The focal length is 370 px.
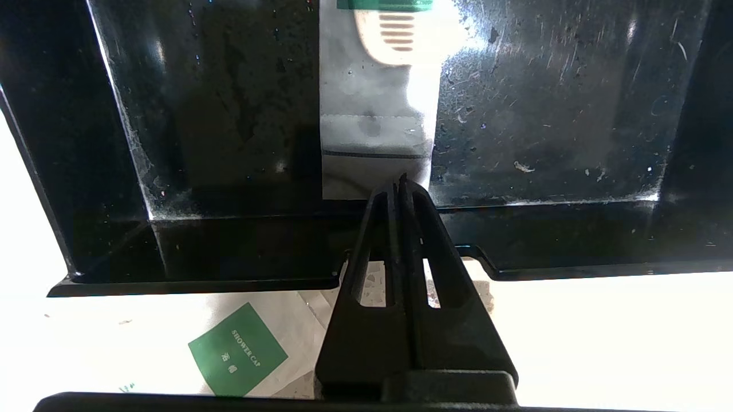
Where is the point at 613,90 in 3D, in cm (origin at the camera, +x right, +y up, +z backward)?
(8.5, 4.2, -13.0)

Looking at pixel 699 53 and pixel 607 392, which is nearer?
pixel 699 53

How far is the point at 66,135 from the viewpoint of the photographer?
0.355 feet

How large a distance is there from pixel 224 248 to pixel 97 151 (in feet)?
0.168

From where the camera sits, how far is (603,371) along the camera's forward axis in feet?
0.591

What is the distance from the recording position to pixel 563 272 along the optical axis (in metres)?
0.106

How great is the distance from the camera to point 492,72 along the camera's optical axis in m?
0.128

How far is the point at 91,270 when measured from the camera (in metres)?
0.115

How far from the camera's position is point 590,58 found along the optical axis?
0.415 feet

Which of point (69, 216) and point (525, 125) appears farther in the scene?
point (525, 125)

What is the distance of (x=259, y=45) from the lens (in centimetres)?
12.5

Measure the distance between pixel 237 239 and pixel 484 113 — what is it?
9.8 cm

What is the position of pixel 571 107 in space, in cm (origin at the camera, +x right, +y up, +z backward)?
(7.1, 3.6, -13.2)

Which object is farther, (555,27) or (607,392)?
(607,392)

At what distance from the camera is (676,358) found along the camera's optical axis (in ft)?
0.580

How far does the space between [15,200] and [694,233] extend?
248 millimetres

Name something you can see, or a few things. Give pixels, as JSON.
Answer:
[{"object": "green square", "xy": [237, 349]}]

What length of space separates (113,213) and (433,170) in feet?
0.374
